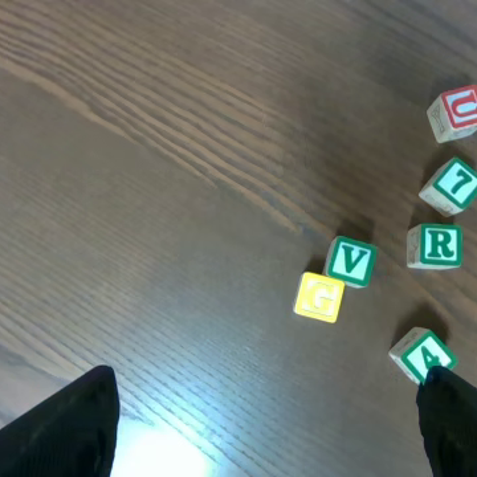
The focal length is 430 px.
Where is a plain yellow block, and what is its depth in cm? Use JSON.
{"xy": [322, 289], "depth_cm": 30.4}
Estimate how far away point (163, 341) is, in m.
0.33
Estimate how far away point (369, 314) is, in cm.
33.1
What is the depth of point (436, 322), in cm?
33.0
